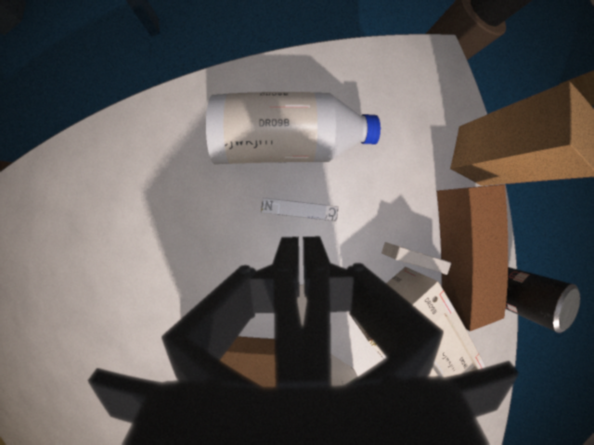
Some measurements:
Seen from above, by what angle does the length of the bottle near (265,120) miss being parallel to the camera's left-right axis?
1°
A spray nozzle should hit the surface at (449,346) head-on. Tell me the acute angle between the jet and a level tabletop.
90°
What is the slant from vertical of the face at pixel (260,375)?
90°
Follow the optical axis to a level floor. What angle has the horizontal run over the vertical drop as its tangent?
5°
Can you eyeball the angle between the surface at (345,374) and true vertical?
0°
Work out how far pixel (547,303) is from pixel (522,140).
16.6 centimetres
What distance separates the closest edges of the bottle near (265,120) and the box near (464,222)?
9.8 centimetres
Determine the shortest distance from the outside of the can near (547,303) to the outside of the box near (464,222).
1.2 centimetres
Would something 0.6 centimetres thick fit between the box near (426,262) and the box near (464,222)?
yes
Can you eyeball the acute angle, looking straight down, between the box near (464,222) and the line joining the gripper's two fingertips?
85°
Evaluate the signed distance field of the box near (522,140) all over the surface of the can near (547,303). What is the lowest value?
10.9 centimetres
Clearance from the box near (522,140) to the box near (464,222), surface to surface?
0.9 centimetres
